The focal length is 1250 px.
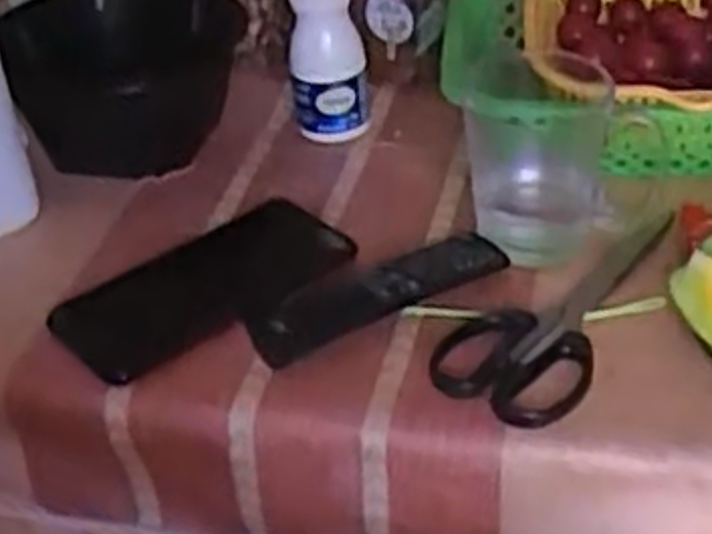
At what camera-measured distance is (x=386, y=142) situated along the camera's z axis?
2.675 feet

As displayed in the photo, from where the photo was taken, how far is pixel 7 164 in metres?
0.741

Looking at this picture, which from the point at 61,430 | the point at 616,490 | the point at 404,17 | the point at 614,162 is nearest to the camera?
the point at 616,490

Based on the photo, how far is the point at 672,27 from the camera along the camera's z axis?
2.688 ft

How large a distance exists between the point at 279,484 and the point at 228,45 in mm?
320

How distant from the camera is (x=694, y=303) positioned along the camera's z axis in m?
0.584

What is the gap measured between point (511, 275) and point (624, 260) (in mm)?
64

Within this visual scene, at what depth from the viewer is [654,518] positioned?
23.21 inches

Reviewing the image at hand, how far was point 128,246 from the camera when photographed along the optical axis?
738mm

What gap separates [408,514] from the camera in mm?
626

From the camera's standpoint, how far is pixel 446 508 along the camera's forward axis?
0.619m

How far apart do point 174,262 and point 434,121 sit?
22.1 centimetres

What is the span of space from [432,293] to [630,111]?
0.153m

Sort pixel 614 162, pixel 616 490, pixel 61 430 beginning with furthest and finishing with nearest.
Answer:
1. pixel 614 162
2. pixel 61 430
3. pixel 616 490

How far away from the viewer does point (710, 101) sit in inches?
27.11

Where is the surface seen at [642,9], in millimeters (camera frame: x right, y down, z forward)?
(195, -176, 842)

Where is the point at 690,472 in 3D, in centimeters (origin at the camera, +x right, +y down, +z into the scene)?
(15.4, 9.5, 57.0)

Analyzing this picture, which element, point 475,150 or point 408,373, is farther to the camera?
point 475,150

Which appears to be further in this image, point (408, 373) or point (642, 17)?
point (642, 17)

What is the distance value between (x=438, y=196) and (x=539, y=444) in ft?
0.781

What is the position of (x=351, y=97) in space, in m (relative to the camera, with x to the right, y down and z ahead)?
(-0.002, -0.108, 0.797)

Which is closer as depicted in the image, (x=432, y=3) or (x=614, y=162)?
(x=614, y=162)

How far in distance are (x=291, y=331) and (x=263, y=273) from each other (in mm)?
55
